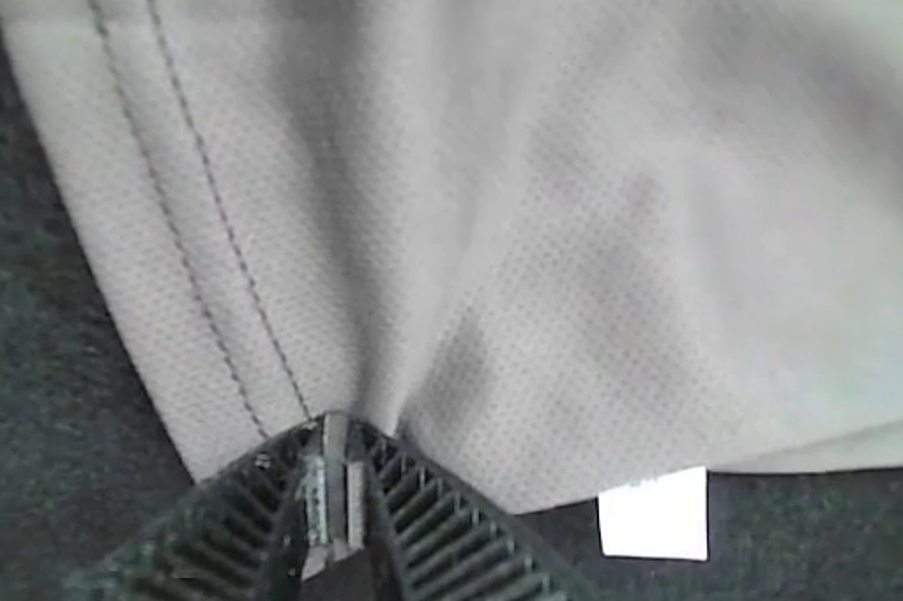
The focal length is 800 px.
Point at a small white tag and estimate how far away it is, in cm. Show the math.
Pixel: (654, 515)
Edge pixels: (598, 514), (707, 514)
Span in the image = 707 - 598 = 109 px
Actual span: about 2.5 cm
Depth = focal length * actual span / span in the image = 800 * 2.5 / 109 = 18.3 cm
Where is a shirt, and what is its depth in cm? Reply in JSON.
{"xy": [571, 211], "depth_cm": 15.9}
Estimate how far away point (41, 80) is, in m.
0.141
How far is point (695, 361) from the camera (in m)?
0.161
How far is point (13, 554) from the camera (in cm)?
16.2
